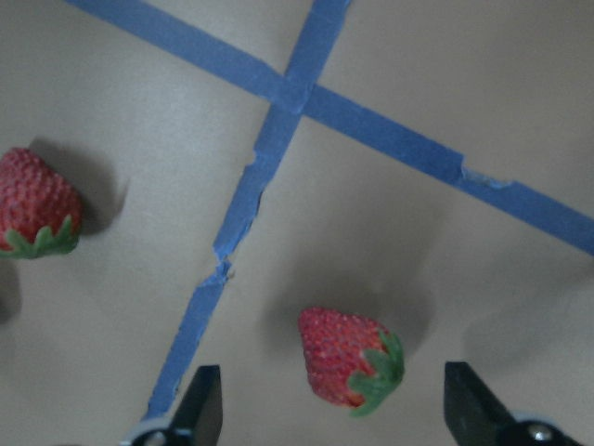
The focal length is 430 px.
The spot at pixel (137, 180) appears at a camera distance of 14.6 cm.
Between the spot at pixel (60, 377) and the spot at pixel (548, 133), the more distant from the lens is the spot at pixel (60, 377).
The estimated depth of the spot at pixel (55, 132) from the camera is 14.4 cm.
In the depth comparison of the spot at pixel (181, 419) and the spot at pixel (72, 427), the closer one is the spot at pixel (181, 419).
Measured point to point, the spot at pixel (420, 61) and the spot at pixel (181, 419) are 11.7 cm apart.
